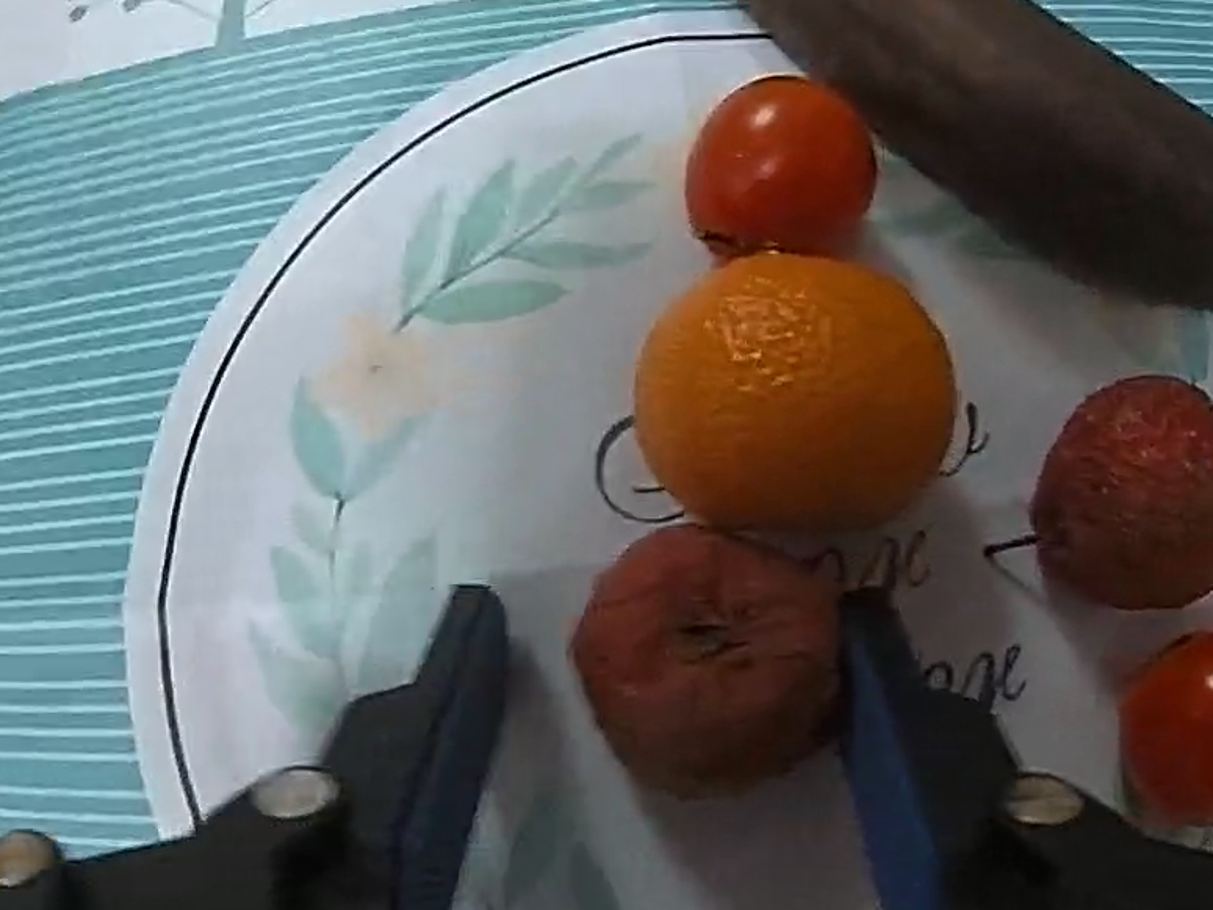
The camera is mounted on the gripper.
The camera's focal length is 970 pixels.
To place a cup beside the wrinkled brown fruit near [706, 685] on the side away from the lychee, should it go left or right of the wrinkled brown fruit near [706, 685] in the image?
left
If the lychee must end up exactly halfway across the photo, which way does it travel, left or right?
left
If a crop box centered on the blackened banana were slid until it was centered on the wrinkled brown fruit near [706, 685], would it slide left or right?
left
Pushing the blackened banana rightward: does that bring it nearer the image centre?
no
